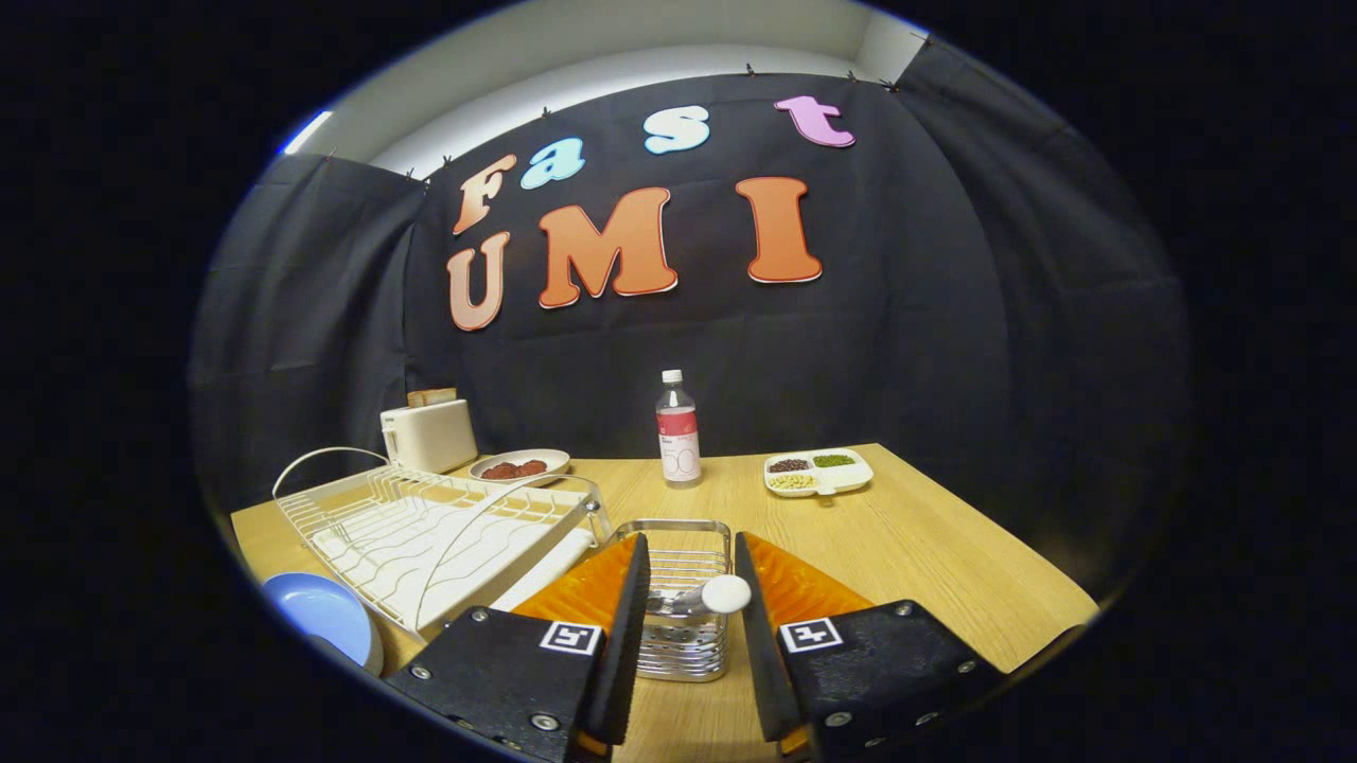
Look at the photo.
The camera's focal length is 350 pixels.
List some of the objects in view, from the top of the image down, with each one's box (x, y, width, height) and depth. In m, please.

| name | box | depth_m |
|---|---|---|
| black curtain | [405, 74, 600, 385] | 0.597 |
| blue letter | [521, 138, 64, 52] | 0.731 |
| orange letter | [453, 154, 63, 81] | 0.808 |
| orange letter | [736, 177, 87, 106] | 0.637 |
| orange letter | [540, 188, 137, 121] | 0.697 |
| orange letter | [446, 232, 64, 100] | 0.851 |
| plastic bottle | [656, 370, 45, 119] | 0.478 |
| white toaster | [380, 400, 98, 74] | 0.583 |
| white divided plate | [763, 448, 111, 49] | 0.404 |
| white round knob | [702, 574, 50, 41] | 0.080 |

